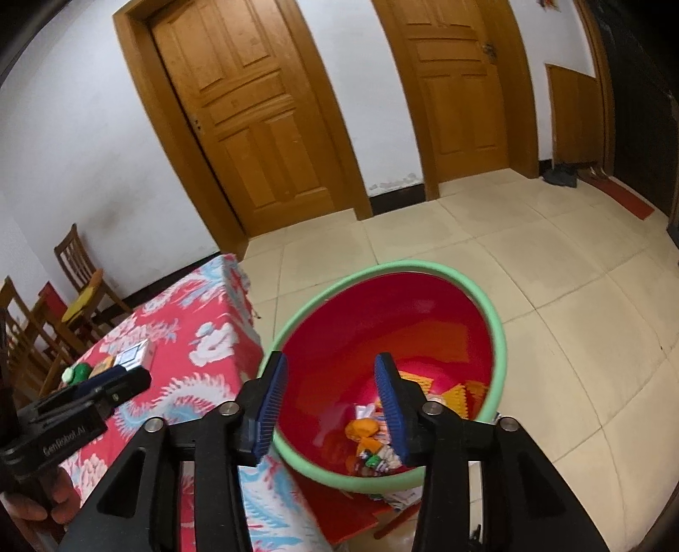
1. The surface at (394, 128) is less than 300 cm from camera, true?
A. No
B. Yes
B
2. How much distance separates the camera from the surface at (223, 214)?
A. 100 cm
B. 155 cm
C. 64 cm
B
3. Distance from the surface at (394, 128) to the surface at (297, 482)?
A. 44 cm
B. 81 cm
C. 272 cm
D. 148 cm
D
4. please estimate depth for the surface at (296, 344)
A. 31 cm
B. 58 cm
A
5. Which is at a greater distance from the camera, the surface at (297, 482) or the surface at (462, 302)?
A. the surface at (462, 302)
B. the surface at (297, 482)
A
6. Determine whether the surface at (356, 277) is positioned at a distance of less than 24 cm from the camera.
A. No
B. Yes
A
